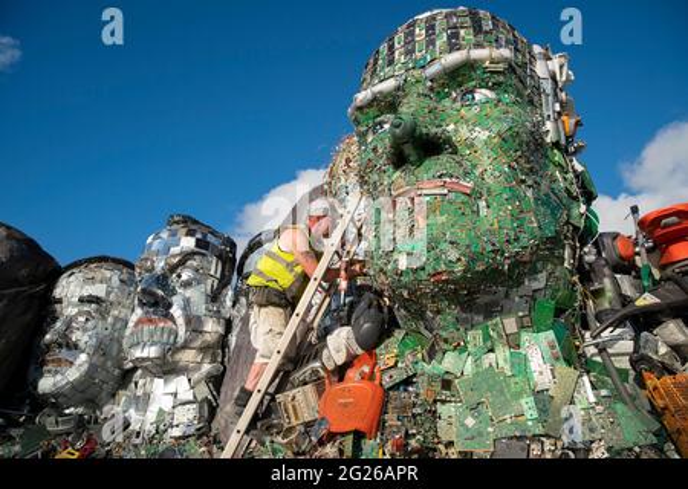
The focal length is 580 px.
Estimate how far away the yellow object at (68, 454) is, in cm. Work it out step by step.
Opposite edges: (55, 455), (81, 455)
True size ≈ 27.2 cm
Apparent size = 81 - 55 = 26 px
Depth = focal length * true size / apparent size = 580 * 27.2 / 26 = 606.8 cm
